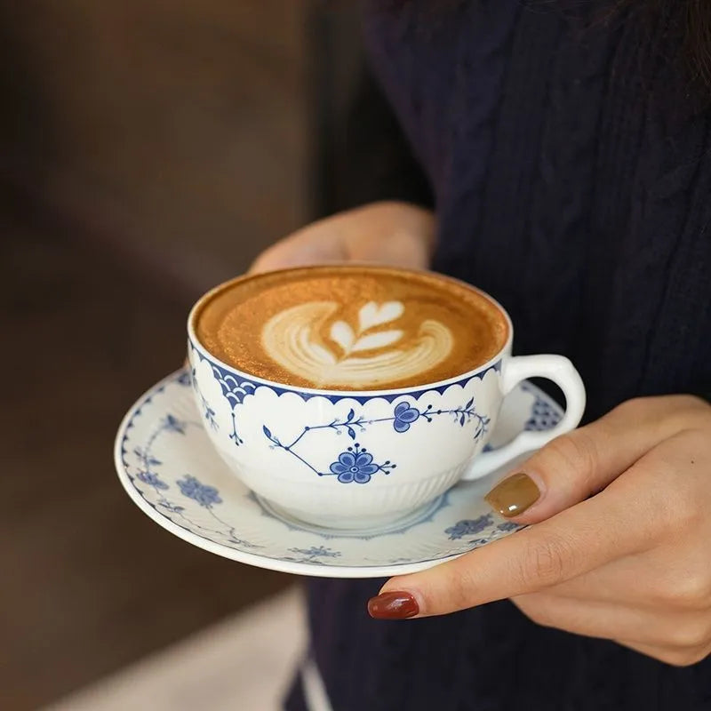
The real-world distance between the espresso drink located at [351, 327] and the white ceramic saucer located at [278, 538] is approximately 2.9 inches.
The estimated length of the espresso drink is 3.9 inches.
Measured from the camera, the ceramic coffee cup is 15.2 inches away.
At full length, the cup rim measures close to 3.8 inches.
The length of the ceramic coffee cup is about 4.3 inches.
